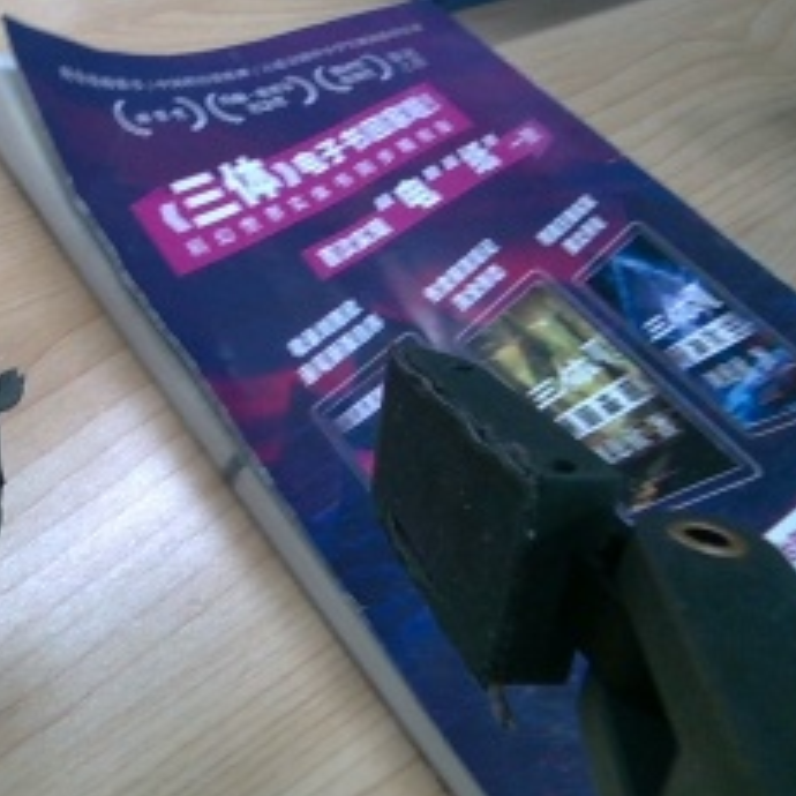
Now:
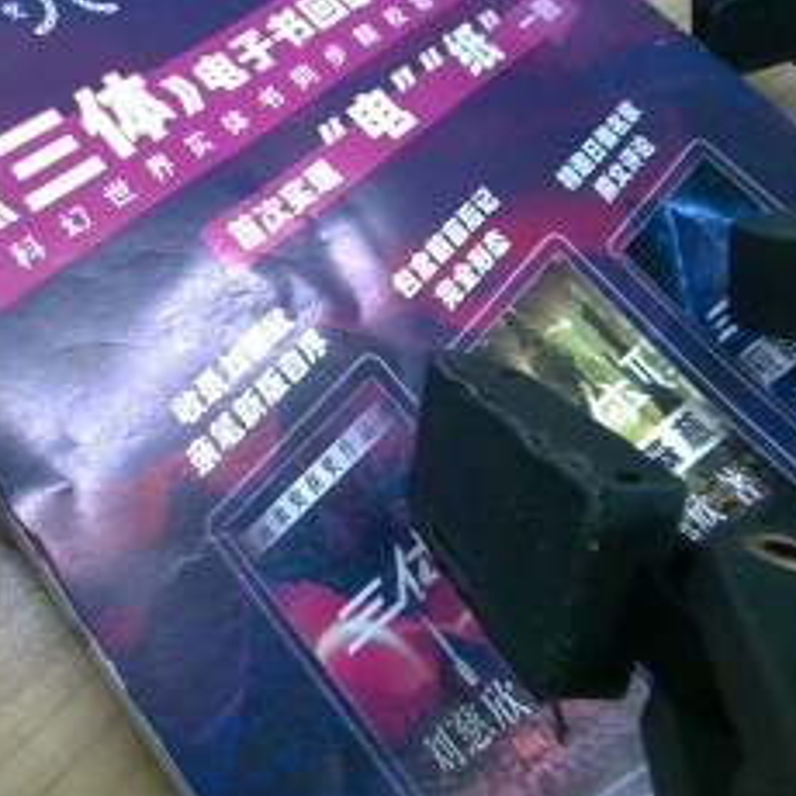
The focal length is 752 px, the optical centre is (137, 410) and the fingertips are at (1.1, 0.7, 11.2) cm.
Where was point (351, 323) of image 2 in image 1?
[397, 313]
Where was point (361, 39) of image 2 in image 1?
[402, 148]
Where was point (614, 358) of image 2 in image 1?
[576, 344]
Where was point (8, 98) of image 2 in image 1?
[180, 161]
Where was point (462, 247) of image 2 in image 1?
[471, 274]
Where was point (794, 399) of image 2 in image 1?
[700, 380]
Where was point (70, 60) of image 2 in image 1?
[215, 146]
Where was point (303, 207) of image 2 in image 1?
[365, 245]
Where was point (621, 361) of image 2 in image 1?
[581, 347]
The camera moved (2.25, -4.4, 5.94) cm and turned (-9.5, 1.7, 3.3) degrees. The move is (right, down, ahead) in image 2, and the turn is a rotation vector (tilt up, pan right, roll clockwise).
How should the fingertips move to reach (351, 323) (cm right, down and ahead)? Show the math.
Same point in image 1: (397, 313)
Lens distortion: small
Corrected for the turn = (397, 313) rotated by (9.5, -1.7, -3.3) degrees = (372, 169)
Parallax in y = 169 - 323 = -154 px
Pixels from centre = 169 - 410 = -241 px
Depth = (focal length × move down - pixels from centre × move ahead) / parallax = (752 × (-4.4) - (-241) × 5.94) / (-154) = (-3308.8 - (-1431.54)) / (-154) = -1877.26 / (-154) = 12.2 cm
Right of the camera = (x - centre x) × depth / focal length = (351 - 137) × 12.2 / 752 = 3.5 cm
Down from the camera = (y - centre y) × depth / focal length = (323 - 410) × 12.2 / 752 = -1.4 cm
Offset = (right, down, depth) - fingertips = (3.5, -1.4, 12.2) - (1.1, 0.7, 11.2) = (2.4, -2.1, 1.0) cm
Between the fingers? no
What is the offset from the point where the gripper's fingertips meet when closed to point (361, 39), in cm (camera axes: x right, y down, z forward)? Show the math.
Same point in image 1: (402, 148)
Lens distortion: small
Corrected for the turn = (402, 148) rotated by (9.5, -1.7, -3.3) degrees = (376, -14)
Parallax in y = -14 - 39 = -53 px
Pixels from centre = -14 - 410 = -424 px
Depth = (focal length × move down - pixels from centre × move ahead) / parallax = (752 × (-4.4) - (-424) × 5.94) / (-53) = (-3308.8 - (-2518.56)) / (-53) = -790.24 / (-53) = 14.9 cm
Right of the camera = (x - centre x) × depth / focal length = (361 - 137) × 14.9 / 752 = 4.4 cm
Down from the camera = (y - centre y) × depth / focal length = (39 - 410) × 14.9 / 752 = -7.4 cm
Offset = (right, down, depth) - fingertips = (4.4, -7.4, 14.9) - (1.1, 0.7, 11.2) = (3.3, -8.1, 3.7) cm
Between the fingers? no
